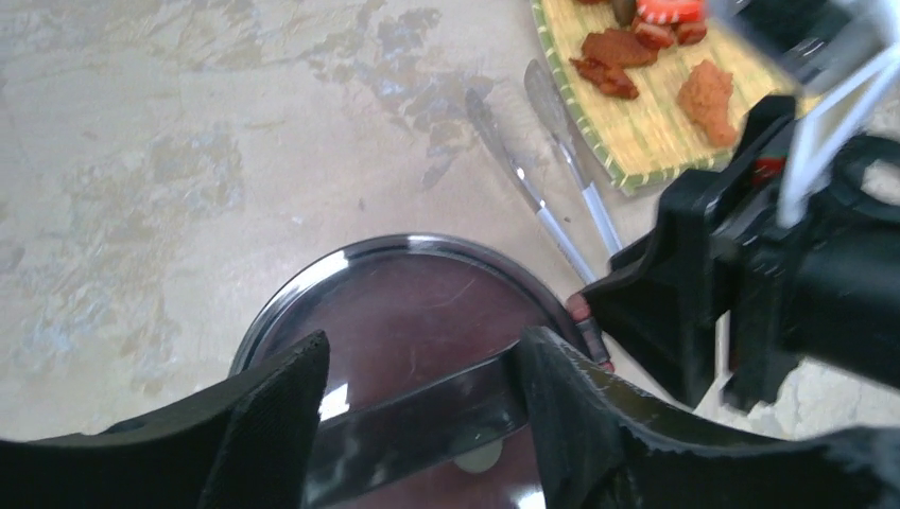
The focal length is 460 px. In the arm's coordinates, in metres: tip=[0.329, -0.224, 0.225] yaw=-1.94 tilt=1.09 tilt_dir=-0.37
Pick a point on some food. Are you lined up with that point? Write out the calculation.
Food: pixel (705, 101)
Going straight down, the gripper lands at: (435, 339)
Error right in the image ≈ 0.209 m
Error up in the image ≈ 0.200 m
Image right, in the arm's axes = (cos(yaw), sin(yaw)) = (cos(-1.94), sin(-1.94)) = (-0.361, -0.933)
Image up, in the arm's axes = (-sin(yaw), cos(yaw)) = (0.933, -0.361)
Move = error right · image right + error up · image up = 0.209 · (-0.361, -0.933) + 0.200 · (0.933, -0.361) = (0.111, -0.267) m
New position = tip + move = (0.329, -0.224) + (0.111, -0.267) = (0.440, -0.491) m
Length of the move = √(0.111² + (-0.267)²) = 0.289 m
Lined up (within 0.02 m)? 0.289 ≥ 0.02, so no
